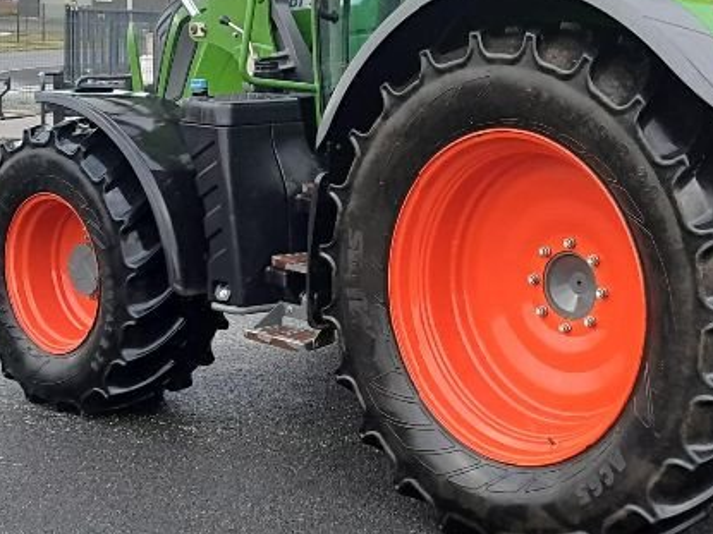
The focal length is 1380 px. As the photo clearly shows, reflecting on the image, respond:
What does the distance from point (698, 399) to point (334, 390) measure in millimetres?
2633

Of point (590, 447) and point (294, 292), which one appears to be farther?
point (294, 292)

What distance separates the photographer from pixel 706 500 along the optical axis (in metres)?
3.64

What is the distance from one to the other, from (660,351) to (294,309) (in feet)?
7.38

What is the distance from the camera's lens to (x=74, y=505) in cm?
469

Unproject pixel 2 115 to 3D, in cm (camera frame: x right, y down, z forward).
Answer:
(-531, -230, 2153)

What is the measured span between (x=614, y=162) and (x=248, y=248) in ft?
6.09

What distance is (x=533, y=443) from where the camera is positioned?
4.15 m

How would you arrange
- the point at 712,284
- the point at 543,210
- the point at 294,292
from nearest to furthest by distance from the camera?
the point at 712,284, the point at 543,210, the point at 294,292

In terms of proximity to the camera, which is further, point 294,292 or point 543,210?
point 294,292

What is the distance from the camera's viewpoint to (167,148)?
17.7ft

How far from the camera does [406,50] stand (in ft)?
14.6

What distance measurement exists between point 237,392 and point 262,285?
953mm

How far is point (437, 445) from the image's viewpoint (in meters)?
4.24

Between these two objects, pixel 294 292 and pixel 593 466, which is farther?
pixel 294 292

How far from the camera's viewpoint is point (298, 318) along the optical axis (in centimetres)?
590

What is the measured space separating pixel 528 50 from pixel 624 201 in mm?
516

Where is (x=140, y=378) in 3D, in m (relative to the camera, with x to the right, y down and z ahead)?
(-0.82, 0.43, 5.47)

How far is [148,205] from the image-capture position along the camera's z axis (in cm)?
536

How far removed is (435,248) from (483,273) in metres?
0.18

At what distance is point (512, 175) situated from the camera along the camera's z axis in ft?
14.0

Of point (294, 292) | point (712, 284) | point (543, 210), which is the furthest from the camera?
point (294, 292)

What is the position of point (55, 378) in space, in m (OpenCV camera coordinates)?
(-1.18, 0.44, 5.66)
